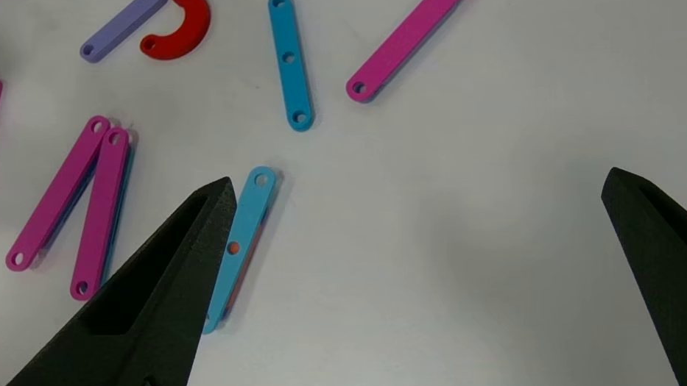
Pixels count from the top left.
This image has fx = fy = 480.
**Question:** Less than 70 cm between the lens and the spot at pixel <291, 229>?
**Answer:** Yes

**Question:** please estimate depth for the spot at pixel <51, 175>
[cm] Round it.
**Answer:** 40 cm

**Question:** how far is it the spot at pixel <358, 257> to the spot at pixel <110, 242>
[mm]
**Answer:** 186 mm

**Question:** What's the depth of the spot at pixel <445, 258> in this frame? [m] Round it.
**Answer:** 0.31 m

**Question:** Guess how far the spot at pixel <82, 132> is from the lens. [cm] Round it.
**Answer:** 39 cm

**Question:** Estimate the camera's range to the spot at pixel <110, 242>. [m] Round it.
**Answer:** 0.36 m

